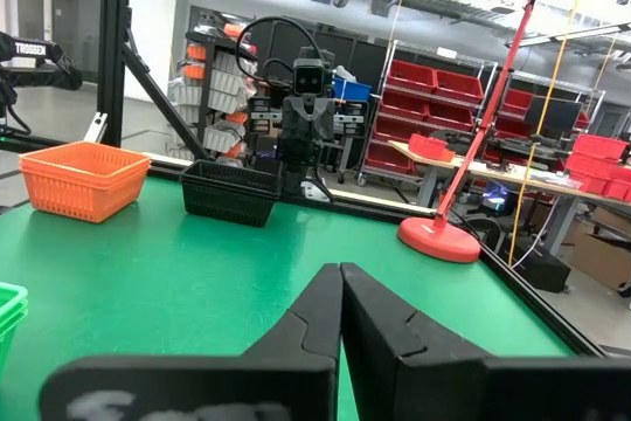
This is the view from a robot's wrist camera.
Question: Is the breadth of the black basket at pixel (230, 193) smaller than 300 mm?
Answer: yes

